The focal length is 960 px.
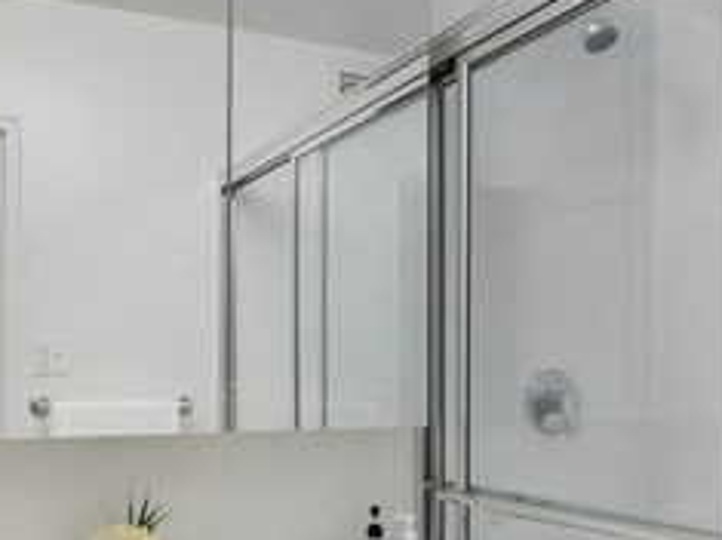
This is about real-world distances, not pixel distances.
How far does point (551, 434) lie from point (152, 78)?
0.91m

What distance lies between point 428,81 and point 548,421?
2.36ft

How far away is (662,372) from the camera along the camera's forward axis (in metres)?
1.42

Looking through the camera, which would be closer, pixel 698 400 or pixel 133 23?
pixel 698 400

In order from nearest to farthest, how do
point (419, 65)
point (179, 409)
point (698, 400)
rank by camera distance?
1. point (698, 400)
2. point (179, 409)
3. point (419, 65)

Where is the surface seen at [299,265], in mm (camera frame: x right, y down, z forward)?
(-116, -2, 1793)

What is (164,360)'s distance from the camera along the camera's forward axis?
163 cm

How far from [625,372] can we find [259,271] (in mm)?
659

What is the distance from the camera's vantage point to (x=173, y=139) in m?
1.69

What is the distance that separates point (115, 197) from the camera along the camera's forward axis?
1.63 meters

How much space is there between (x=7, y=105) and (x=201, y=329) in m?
0.47

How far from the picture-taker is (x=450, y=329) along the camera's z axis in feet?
6.24

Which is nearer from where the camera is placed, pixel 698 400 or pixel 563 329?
pixel 698 400

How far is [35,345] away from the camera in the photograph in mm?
1531

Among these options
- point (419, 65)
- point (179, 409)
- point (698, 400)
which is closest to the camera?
point (698, 400)

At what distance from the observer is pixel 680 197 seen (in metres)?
1.42

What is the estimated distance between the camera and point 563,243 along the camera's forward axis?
65.8 inches

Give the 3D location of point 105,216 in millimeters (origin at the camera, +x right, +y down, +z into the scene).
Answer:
(-429, -84, 1619)

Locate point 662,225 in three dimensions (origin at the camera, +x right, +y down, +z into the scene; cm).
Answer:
(44, -6, 146)

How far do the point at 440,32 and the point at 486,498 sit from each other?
2.95 feet

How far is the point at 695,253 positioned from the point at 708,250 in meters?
0.03

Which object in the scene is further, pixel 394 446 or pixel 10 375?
pixel 394 446

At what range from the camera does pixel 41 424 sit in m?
1.51
